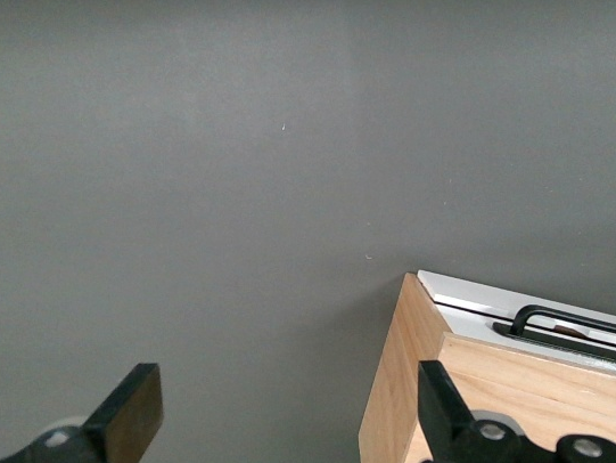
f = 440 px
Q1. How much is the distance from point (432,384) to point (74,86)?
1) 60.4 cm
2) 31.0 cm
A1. 1)

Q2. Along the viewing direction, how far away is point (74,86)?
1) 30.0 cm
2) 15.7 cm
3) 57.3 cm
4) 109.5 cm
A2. 3)

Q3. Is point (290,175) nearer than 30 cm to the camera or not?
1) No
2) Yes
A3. 1)

